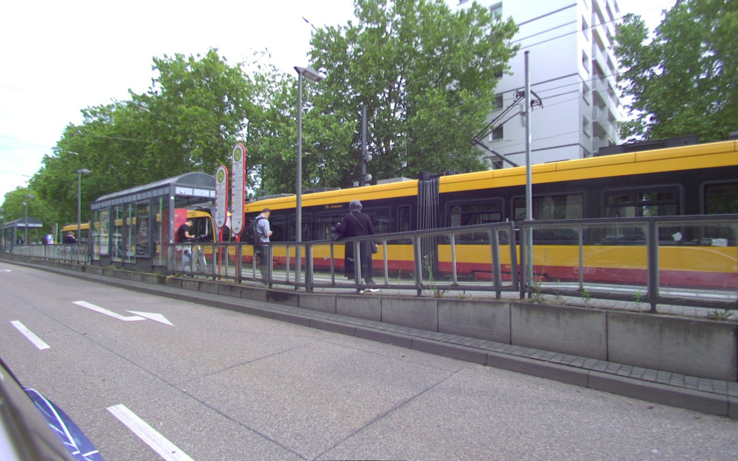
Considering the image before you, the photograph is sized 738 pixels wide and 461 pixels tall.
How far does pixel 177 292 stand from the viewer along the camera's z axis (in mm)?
10073

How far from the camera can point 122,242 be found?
14.2 metres

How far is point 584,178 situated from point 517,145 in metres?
26.0

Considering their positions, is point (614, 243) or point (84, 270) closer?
point (614, 243)

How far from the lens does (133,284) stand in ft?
40.4

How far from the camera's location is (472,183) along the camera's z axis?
11254 millimetres

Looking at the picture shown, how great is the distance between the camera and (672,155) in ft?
27.2

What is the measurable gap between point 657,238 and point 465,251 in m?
7.47

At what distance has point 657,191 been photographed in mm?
8435

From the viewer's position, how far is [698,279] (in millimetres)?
7914

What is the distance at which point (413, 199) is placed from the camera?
12.7m

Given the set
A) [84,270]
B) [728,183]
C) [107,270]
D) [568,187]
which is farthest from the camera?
[84,270]

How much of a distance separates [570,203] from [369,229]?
8081 millimetres

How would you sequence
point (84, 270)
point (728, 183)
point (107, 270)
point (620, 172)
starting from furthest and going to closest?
point (84, 270) > point (107, 270) > point (620, 172) > point (728, 183)

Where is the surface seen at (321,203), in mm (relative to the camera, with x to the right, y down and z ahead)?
(-1684, -1021, 15601)

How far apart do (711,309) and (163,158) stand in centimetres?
3646

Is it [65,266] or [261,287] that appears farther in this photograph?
[65,266]

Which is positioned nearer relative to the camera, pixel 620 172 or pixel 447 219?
pixel 620 172

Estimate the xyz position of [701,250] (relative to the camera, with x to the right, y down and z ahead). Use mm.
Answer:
(6920, 422, 7852)

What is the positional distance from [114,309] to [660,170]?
12377 mm

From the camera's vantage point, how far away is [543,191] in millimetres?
9963

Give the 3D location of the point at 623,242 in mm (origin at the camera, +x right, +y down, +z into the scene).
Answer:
(5923, 296, 8724)

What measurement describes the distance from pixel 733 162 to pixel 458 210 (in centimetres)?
746
